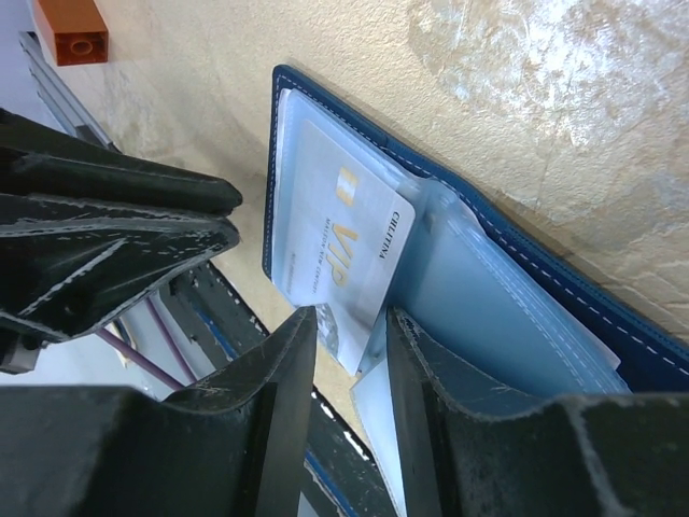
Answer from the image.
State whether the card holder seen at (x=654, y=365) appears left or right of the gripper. right
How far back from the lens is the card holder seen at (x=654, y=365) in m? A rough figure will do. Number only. 0.09
